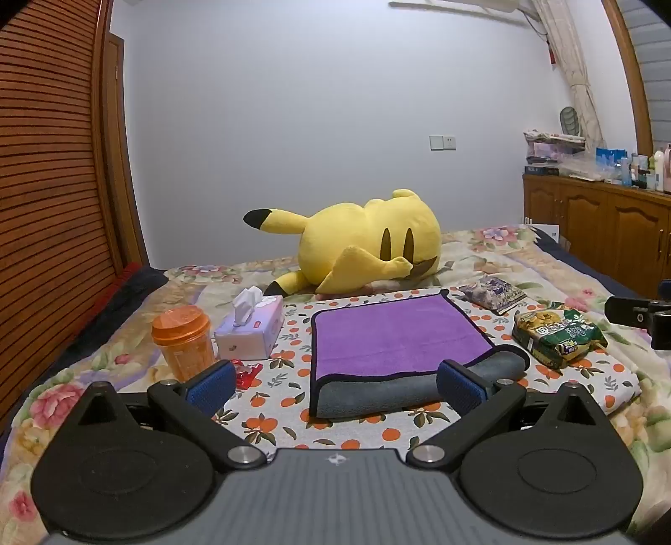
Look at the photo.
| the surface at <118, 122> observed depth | 1.4 m. |
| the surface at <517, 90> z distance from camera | 1.5 m. |
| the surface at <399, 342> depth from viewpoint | 0.5 m. |
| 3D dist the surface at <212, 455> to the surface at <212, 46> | 2.1 m. |
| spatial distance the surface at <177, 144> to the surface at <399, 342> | 1.8 m. |
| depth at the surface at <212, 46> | 1.4 m. |
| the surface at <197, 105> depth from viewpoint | 1.5 m. |
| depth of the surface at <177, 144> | 1.6 m. |
